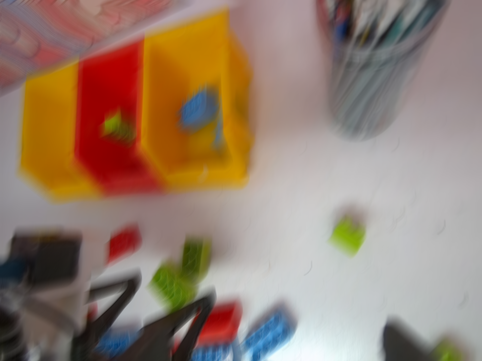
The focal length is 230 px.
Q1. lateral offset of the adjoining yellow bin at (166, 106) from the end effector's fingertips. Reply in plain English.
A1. In the left-right direction, the adjoining yellow bin at (166, 106) is displaced from the claw by 0.140 m to the left.

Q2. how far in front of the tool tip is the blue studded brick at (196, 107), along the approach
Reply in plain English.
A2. The forward distance from the fingertips along the approach axis to the blue studded brick at (196, 107) is 0.259 m.

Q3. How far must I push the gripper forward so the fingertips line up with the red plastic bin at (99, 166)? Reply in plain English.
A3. Projected onto the approach axis, the distance from the fingertips to the red plastic bin at (99, 166) comes to 0.274 m.

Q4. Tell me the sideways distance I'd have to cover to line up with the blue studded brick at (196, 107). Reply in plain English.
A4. I need to move sideways to line up with the blue studded brick at (196, 107), and the move is 0.094 m to the left.

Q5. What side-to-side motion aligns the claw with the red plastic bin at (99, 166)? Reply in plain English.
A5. Laterally, the red plastic bin at (99, 166) lies away from the gripper tips by 0.255 m to the left.

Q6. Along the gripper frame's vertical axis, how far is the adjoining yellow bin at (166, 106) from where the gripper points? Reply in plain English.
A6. The up/down move of the end effector in its own frame that lines it up with the adjoining yellow bin at (166, 106) is 0.057 m up.

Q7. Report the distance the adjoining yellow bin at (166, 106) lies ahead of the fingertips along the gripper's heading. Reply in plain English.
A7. The fingertips would draw level with the adjoining yellow bin at (166, 106) after a forward move of 0.278 m.

